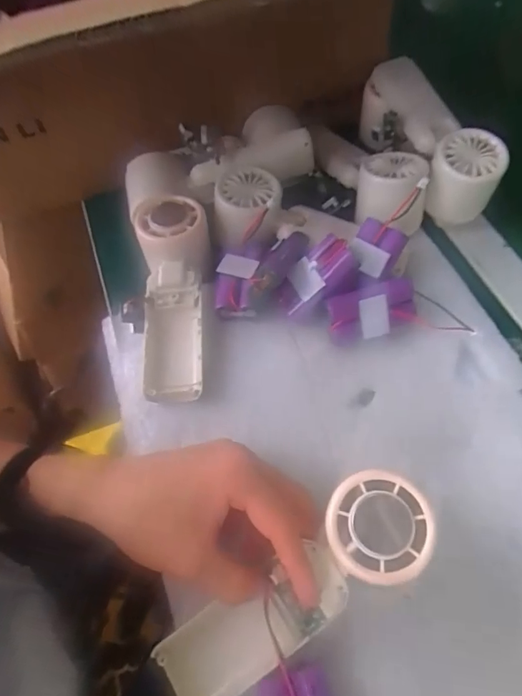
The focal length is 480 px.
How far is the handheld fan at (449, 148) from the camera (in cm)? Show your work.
Endpoints: (364, 88), (489, 200)
Actual span ~ 14.9 cm
Apparent span = sqrt((489 - 364)**2 + (200 - 88)**2) = 168 px
Distance from the camera = focal length * actual span / apparent span = 480 * 14.9 / 168 = 42.6 cm
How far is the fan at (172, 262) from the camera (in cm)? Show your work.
Endpoints: (163, 152), (183, 402)
Actual span ~ 19.8 cm
Apparent span = sqrt((183 - 163)**2 + (402 - 152)**2) = 251 px
Distance from the camera = focal length * actual span / apparent span = 480 * 19.8 / 251 = 37.9 cm
